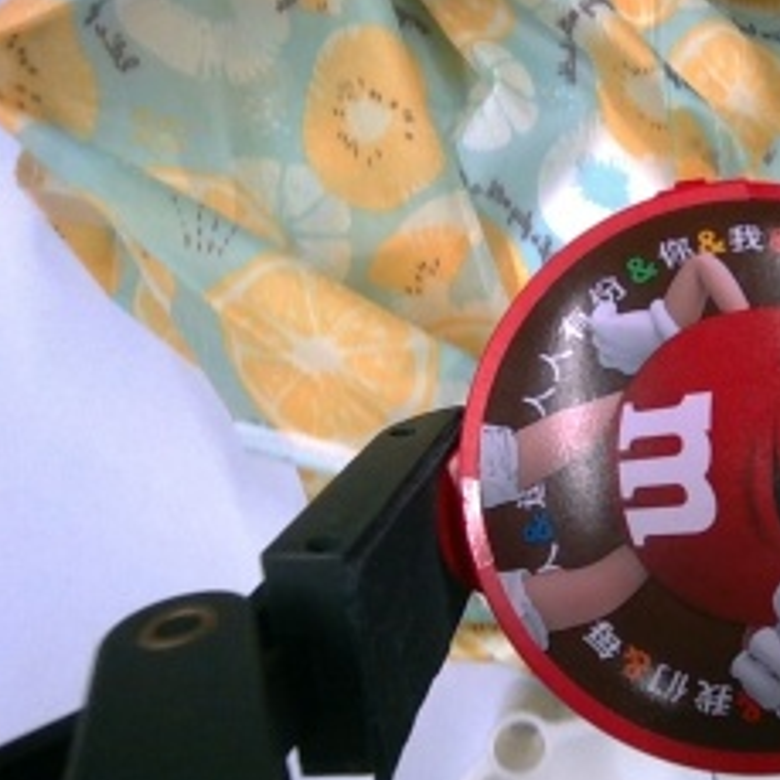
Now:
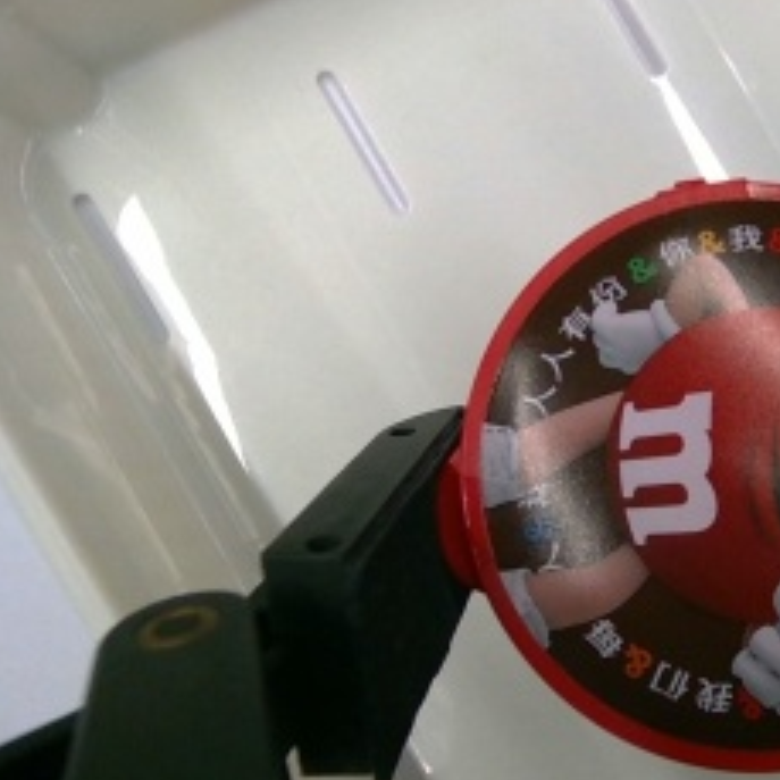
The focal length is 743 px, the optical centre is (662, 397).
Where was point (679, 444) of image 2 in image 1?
moved
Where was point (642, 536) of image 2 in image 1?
moved
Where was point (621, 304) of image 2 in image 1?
moved
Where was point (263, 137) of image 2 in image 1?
[641, 777]
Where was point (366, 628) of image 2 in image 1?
on the gripper
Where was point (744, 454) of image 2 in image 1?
moved
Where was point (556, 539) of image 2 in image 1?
moved
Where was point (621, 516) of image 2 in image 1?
moved
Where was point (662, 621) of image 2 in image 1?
moved
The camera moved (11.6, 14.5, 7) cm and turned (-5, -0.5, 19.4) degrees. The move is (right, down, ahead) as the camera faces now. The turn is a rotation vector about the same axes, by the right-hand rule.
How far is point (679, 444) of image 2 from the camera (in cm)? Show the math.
In image 1: it moved, so can't triangulate
Depth by eye ~ 8.1 cm
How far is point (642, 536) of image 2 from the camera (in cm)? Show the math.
In image 1: it moved, so can't triangulate
Depth by eye ~ 8.0 cm
